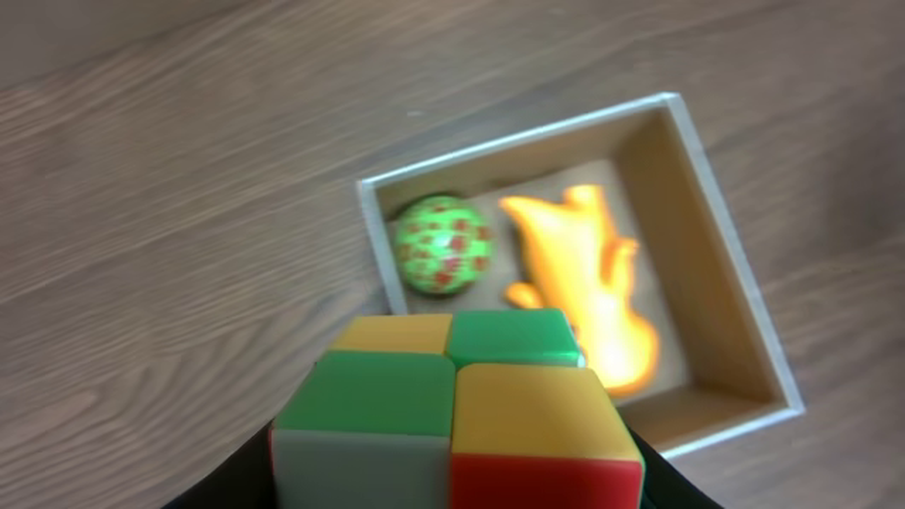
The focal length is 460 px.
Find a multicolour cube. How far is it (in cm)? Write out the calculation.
Pixel: (450, 414)
Opposite edges: (284, 409), (614, 409)
Size in the image = 614 - 284 = 330 px
Actual size ≈ 5.1 cm
Distance = focal length × actual size / size in the image = 460 × 5.1 / 330 = 7.1 cm
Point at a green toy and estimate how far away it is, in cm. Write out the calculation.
Pixel: (441, 241)
Opposite edges: (442, 195), (442, 293)
Size in the image = 293 - 195 = 98 px
Actual size ≈ 6.3 cm
Distance = focal length × actual size / size in the image = 460 × 6.3 / 98 = 29.6 cm
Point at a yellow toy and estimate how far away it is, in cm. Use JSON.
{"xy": [580, 256], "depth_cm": 28.8}
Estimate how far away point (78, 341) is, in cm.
33.9
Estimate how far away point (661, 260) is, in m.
0.332
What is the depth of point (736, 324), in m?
0.265
